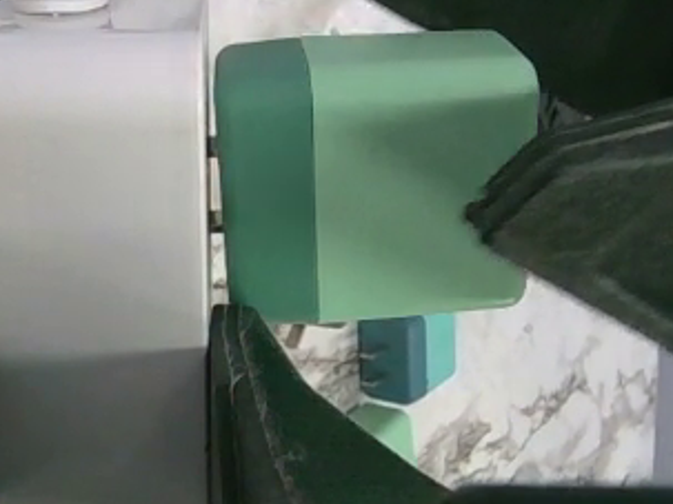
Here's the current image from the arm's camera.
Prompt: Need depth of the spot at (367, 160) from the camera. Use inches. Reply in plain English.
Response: The camera is separated from the spot at (367, 160) by 5.6in.

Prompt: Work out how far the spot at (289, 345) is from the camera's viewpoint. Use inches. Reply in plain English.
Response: From the lens, the spot at (289, 345) is about 16.0in away.

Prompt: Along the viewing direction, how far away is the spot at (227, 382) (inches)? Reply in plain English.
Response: Seen from the camera, the spot at (227, 382) lies at a depth of 4.4in.

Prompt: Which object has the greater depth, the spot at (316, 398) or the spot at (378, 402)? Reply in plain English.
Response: Comparing how far the spot at (316, 398) and the spot at (378, 402) are from the camera, the farther is the spot at (378, 402).

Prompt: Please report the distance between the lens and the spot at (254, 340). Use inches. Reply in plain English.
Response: The z-distance from the camera to the spot at (254, 340) is 4.9in.

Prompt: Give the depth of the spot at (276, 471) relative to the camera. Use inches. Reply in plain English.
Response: The spot at (276, 471) appears at a camera distance of 3.3in.

